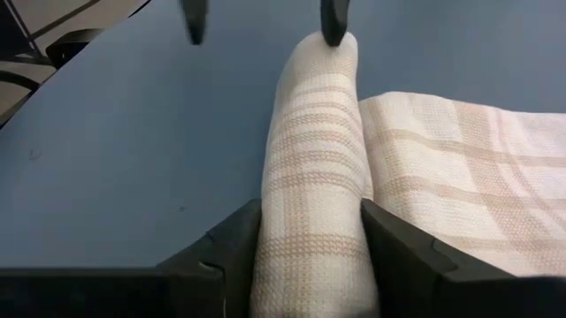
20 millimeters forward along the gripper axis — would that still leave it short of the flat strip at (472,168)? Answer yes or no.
Yes
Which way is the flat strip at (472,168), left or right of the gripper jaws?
right
